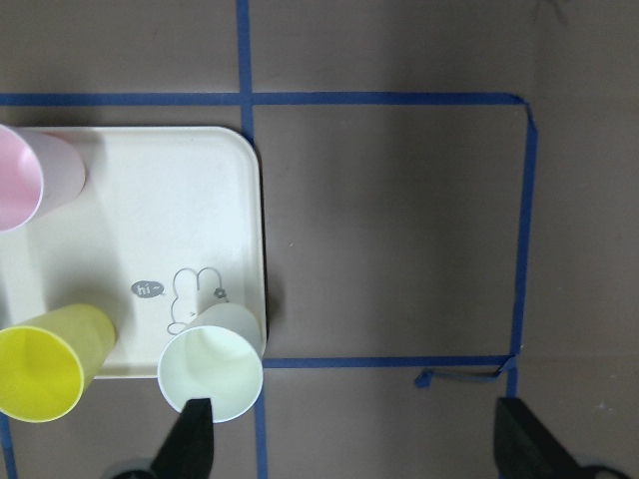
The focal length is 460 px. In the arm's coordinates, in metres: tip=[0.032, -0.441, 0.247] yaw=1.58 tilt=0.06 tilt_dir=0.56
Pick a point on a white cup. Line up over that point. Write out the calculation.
White cup: pixel (212, 359)
Going straight down, the gripper lands at: (329, 261)
Gap right in the image: about -0.109 m
Gap up in the image: about -0.087 m
Image right, in the arm's axes = (cos(yaw), sin(yaw)) = (cos(1.58), sin(1.58)) = (-0.009, 1.000)
Image up, in the arm's axes = (-sin(yaw), cos(yaw)) = (-1.000, -0.009)
Move = gap right * image right + gap up * image up = -0.109 * (-0.009, 1.000) + (-0.087) * (-1.000, -0.009) = (0.088, -0.108) m
Goal = tip + move = (0.032, -0.441) + (0.088, -0.108) = (0.120, -0.549) m
Distance to move = sqrt(0.088^2 + (-0.108)^2) = 0.139 m
Lined up already (within 0.02 m)? 0.139 >= 0.02, so no
